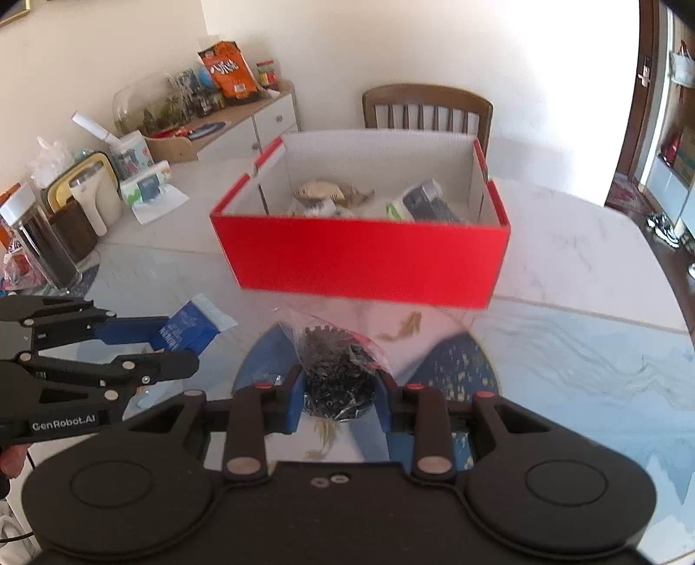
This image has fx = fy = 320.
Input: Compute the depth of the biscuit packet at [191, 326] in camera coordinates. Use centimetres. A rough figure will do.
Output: 19 cm from the camera.
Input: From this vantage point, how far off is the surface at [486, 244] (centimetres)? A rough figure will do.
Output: 25 cm from the camera.
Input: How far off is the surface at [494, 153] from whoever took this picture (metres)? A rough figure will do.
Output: About 1.02 m.
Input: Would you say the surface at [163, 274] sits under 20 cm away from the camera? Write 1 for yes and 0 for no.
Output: 0
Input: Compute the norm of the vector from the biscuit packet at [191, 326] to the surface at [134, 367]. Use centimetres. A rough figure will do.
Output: Approximately 6 cm.
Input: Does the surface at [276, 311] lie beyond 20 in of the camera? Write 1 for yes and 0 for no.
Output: 0
